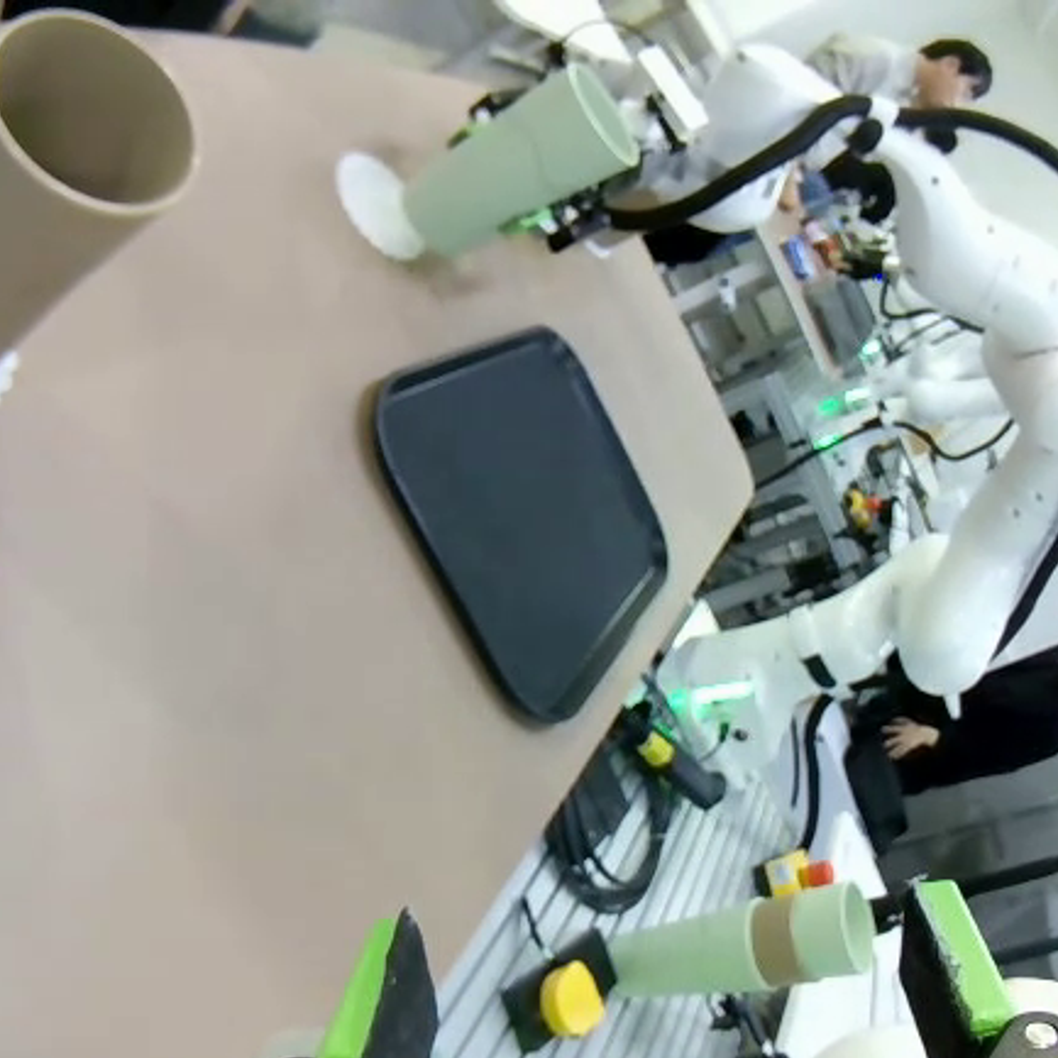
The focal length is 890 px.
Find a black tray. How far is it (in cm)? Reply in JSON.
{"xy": [516, 519], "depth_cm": 65.8}
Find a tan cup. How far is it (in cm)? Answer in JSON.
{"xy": [20, 208], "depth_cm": 19.7}
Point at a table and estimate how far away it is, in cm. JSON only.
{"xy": [155, 734], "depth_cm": 34.9}
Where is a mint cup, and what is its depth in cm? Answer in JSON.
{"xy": [521, 162], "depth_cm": 57.3}
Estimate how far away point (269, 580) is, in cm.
43.5
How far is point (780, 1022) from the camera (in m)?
1.01
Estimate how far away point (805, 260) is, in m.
2.31
